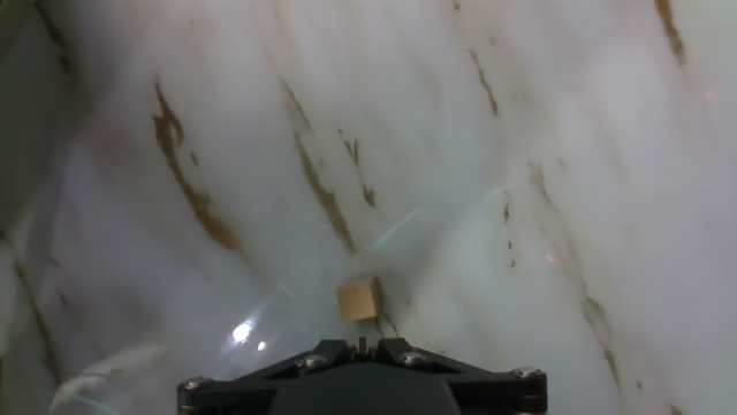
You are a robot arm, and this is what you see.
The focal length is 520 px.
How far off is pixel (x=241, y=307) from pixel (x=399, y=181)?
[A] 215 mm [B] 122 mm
[B]

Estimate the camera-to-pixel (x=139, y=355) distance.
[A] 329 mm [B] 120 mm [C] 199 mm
[A]

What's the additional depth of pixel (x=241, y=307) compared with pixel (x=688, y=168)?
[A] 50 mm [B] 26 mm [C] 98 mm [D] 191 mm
[A]

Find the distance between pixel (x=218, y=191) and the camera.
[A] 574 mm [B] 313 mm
[B]

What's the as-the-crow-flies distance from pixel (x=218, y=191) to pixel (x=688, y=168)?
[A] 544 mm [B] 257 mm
[B]

